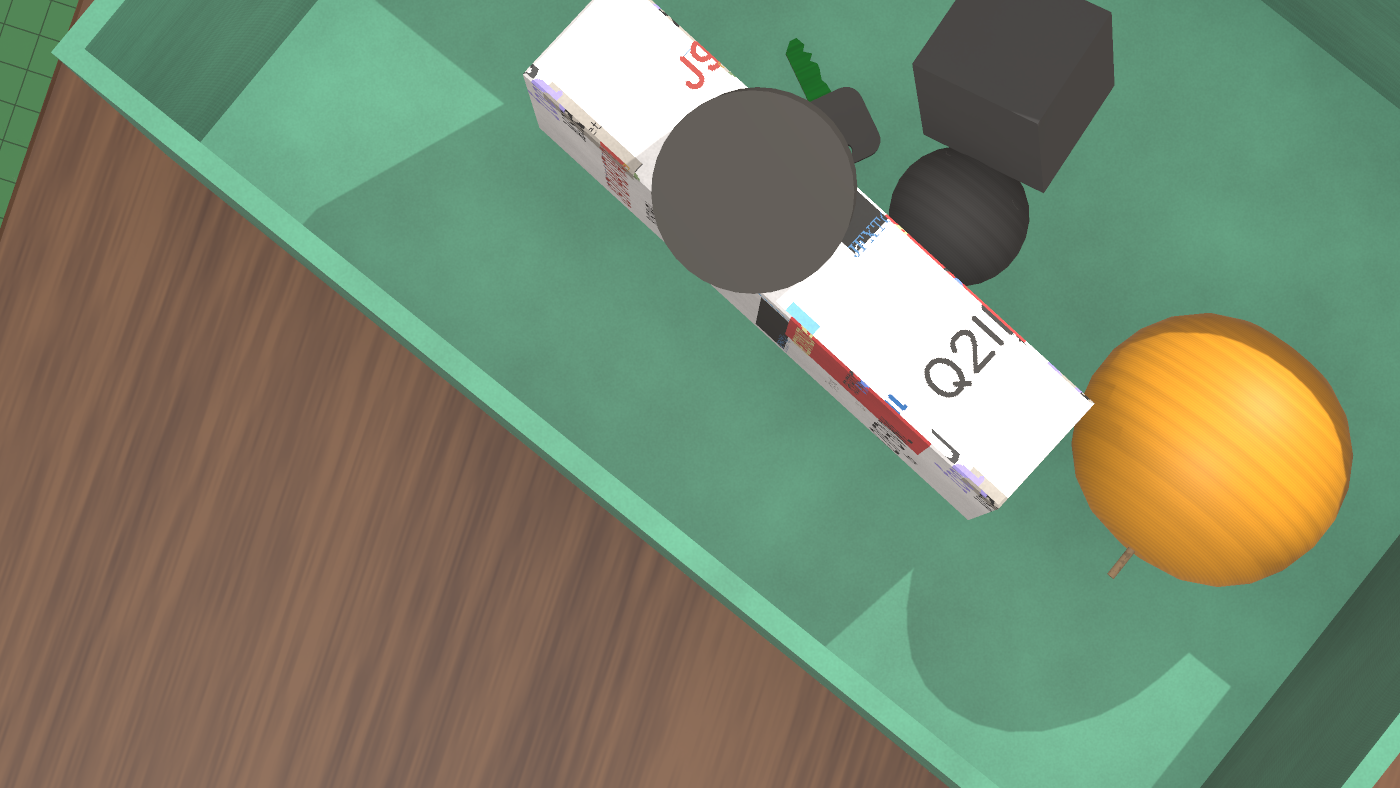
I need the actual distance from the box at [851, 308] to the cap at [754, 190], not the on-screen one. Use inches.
Just about 1.9 in.
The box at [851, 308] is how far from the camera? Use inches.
Maybe 32.9 in.
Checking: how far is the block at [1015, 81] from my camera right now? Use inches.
Somewhere near 33.8 in.
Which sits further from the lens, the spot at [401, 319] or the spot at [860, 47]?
That's the spot at [860, 47].
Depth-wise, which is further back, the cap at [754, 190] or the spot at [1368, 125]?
Farther: the spot at [1368, 125]
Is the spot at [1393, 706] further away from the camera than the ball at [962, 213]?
No.
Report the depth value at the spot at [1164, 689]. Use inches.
36.3 in.
